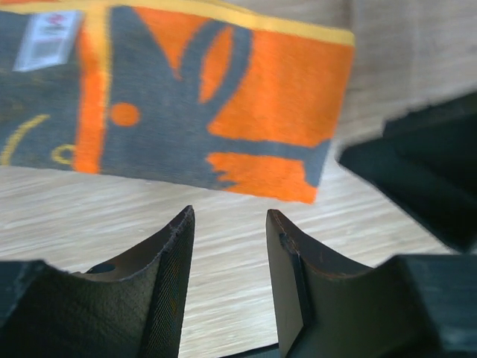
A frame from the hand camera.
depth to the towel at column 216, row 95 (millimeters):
210
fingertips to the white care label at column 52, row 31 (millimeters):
164
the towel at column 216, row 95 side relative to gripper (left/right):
left
